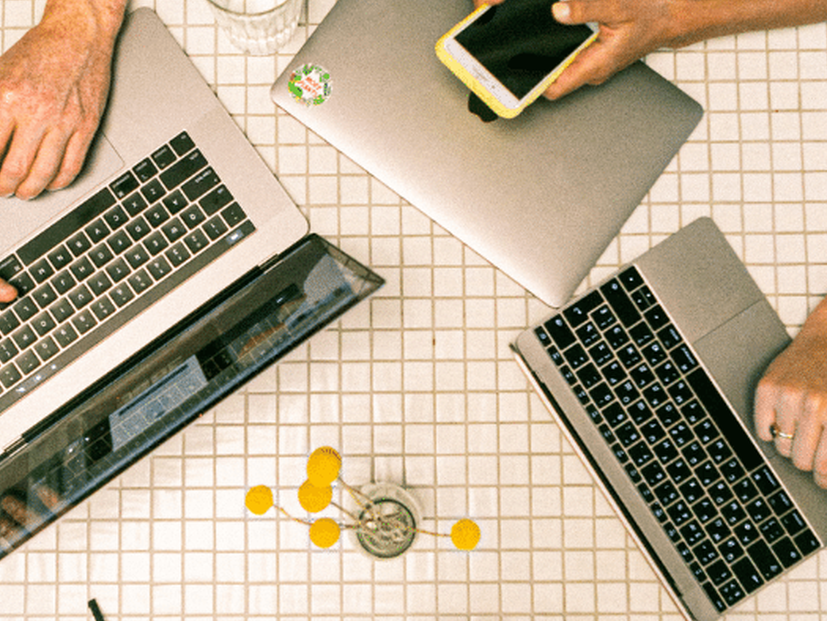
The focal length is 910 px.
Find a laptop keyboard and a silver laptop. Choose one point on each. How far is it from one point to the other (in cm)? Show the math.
Laptop keyboard: pixel (678, 440), depth ≈ 71.1 cm
Silver laptop: pixel (118, 293), depth ≈ 71.5 cm
Difference in the image plane ≈ 45.1 cm
Depth difference = 71.5 − 71.1 = 0.4 cm
Distance = √(difference in the image plane² + depth difference²) = √(45.1² + 0.4²) = 45.1 cm
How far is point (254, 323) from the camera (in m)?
0.637
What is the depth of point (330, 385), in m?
0.748
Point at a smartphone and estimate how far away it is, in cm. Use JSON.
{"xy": [515, 44], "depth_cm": 68.7}
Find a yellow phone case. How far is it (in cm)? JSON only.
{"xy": [479, 85], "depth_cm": 68.4}
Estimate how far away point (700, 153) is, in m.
0.754
